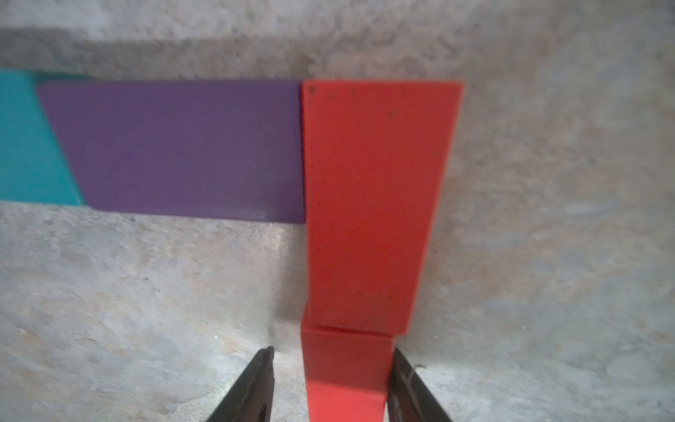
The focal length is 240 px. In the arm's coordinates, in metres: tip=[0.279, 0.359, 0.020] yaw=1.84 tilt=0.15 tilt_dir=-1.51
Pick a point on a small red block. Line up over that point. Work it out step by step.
Small red block: at (347, 362)
Going straight down, the gripper lands at: (329, 356)
Error right in the image ≈ 0.008 m
Error up in the image ≈ 0.012 m, after correcting for the viewing angle (in raw pixels, the point is below the landing spot)
Image right, in the arm's axes = (cos(yaw), sin(yaw)) = (cos(1.84), sin(1.84)) = (-0.266, 0.964)
Image up, in the arm's axes = (-sin(yaw), cos(yaw)) = (-0.964, -0.266)
Move = error right × image right + error up × image up = 0.008 × (-0.266, 0.964) + 0.012 × (-0.964, -0.266) = (-0.014, 0.005) m
Target = tip + move = (0.279, 0.359) + (-0.014, 0.005) = (0.265, 0.364) m
Length of the move = √((-0.014)² + 0.005²) = 0.015 m
Lined up to begin with (within 0.02 m)? 0.015 < 0.02, so yes
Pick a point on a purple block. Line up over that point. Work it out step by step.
Purple block: at (182, 149)
Going straight down, the gripper lands at: (329, 356)
Error right in the image ≈ -0.033 m
Error up in the image ≈ 0.076 m
Image right, in the arm's axes = (cos(yaw), sin(yaw)) = (cos(1.84), sin(1.84)) = (-0.266, 0.964)
Image up, in the arm's axes = (-sin(yaw), cos(yaw)) = (-0.964, -0.266)
Move = error right × image right + error up × image up = -0.033 × (-0.266, 0.964) + 0.076 × (-0.964, -0.266) = (-0.064, -0.052) m
Target = tip + move = (0.279, 0.359) + (-0.064, -0.052) = (0.215, 0.307) m
Length of the move = √((-0.064)² + (-0.052)²) = 0.082 m
Lined up to begin with (within 0.02 m)? 0.082 ≥ 0.02, so no
